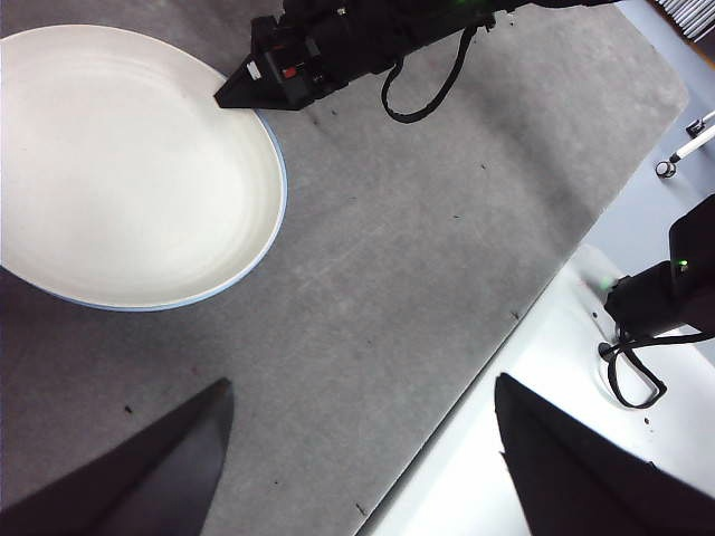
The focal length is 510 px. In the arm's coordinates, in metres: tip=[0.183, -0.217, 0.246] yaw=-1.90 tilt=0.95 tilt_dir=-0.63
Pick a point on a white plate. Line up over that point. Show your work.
White plate: at (124, 168)
Spot straight below the gripper: (228, 497)
Offset right in the picture: about -0.098 m
Offset up in the picture: about 0.186 m
Picture right, in the arm's axes = (cos(yaw), sin(yaw)) = (cos(-1.90), sin(-1.90)) = (-0.323, -0.946)
Picture up, in the arm's axes = (-sin(yaw), cos(yaw)) = (0.946, -0.323)
Move = offset right * picture right + offset up * picture up = -0.098 * (-0.323, -0.946) + 0.186 * (0.946, -0.323) = (0.208, 0.033) m
New position = tip + move = (0.183, -0.217) + (0.208, 0.033) = (0.391, -0.184) m
Length of the move = sqrt(0.208^2 + 0.033^2) = 0.211 m
Lined up before the move (within 0.02 m)? 0.211 >= 0.02, so no
